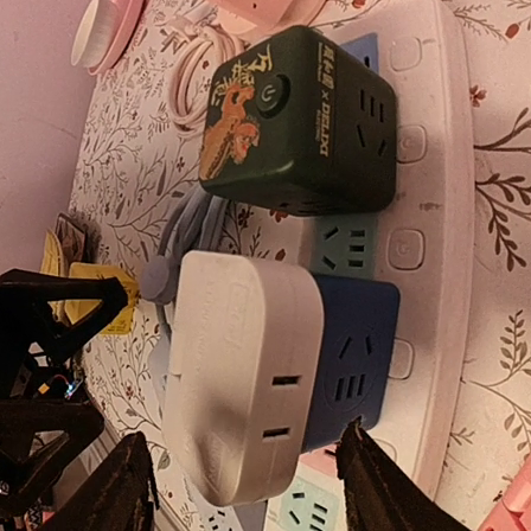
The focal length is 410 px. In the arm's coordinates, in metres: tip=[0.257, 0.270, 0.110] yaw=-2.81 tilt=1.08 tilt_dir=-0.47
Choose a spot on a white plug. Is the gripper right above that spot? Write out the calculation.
White plug: at (249, 320)
Going straight down, the gripper lands at: (244, 451)
Error right in the image: about 0.015 m
Error up in the image: about 0.033 m
Image right, in the arm's axes = (cos(yaw), sin(yaw)) = (cos(-2.81), sin(-2.81)) = (-0.946, -0.326)
Image up, in the arm's axes = (-sin(yaw), cos(yaw)) = (0.326, -0.946)
Move = error right * image right + error up * image up = 0.015 * (-0.946, -0.326) + 0.033 * (0.326, -0.946) = (-0.003, -0.036) m
Goal = tip + move = (0.257, 0.270) + (-0.003, -0.036) = (0.254, 0.234) m
Length of the move = sqrt((-0.003)^2 + (-0.036)^2) = 0.036 m
Lined up (within 0.02 m)? 0.036 >= 0.02, so no
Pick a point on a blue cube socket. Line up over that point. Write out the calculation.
Blue cube socket: at (362, 308)
Going straight down, the gripper lands at: (244, 451)
Error right in the image: about 0.003 m
Error up in the image: about 0.038 m
Image right, in the arm's axes = (cos(yaw), sin(yaw)) = (cos(-2.81), sin(-2.81)) = (-0.946, -0.326)
Image up, in the arm's axes = (-sin(yaw), cos(yaw)) = (0.326, -0.946)
Move = error right * image right + error up * image up = 0.003 * (-0.946, -0.326) + 0.038 * (0.326, -0.946) = (0.010, -0.037) m
Goal = tip + move = (0.257, 0.270) + (0.010, -0.037) = (0.267, 0.233) m
Length of the move = sqrt(0.010^2 + (-0.037)^2) = 0.038 m
Already lined up (within 0.02 m)? 0.038 >= 0.02, so no
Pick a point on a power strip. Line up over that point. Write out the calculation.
Power strip: at (417, 243)
Going straight down, the gripper lands at: (244, 451)
Error right in the image: about 0.014 m
Error up in the image: about 0.061 m
Image right, in the arm's axes = (cos(yaw), sin(yaw)) = (cos(-2.81), sin(-2.81)) = (-0.946, -0.326)
Image up, in the arm's axes = (-sin(yaw), cos(yaw)) = (0.326, -0.946)
Move = error right * image right + error up * image up = 0.014 * (-0.946, -0.326) + 0.061 * (0.326, -0.946) = (0.007, -0.062) m
Goal = tip + move = (0.257, 0.270) + (0.007, -0.062) = (0.264, 0.208) m
Length of the move = sqrt(0.007^2 + (-0.062)^2) = 0.062 m
Already lined up (within 0.02 m)? 0.062 >= 0.02, so no
